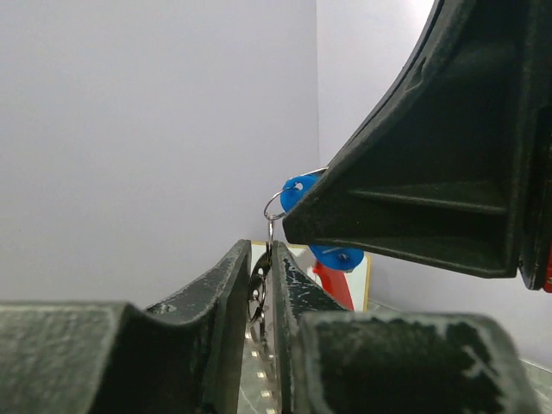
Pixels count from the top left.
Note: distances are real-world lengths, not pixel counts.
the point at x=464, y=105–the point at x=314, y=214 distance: 6.1 centimetres
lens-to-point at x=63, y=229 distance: 54.7 centimetres
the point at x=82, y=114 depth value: 53.4 centimetres
